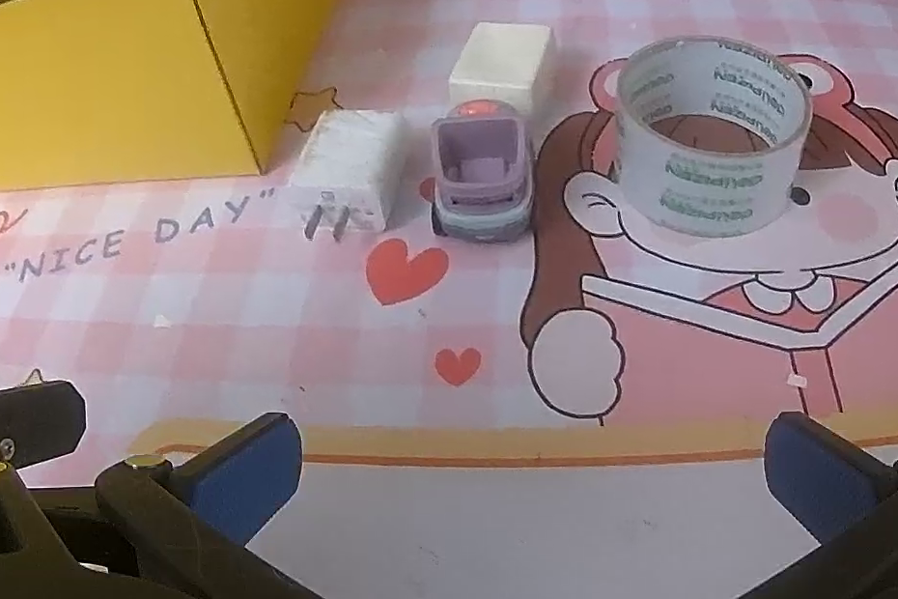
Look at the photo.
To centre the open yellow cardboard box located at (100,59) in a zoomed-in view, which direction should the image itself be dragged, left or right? Right.
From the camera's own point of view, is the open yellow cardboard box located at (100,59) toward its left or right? Left.
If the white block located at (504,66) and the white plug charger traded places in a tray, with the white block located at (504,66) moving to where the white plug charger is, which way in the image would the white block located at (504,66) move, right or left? Left.
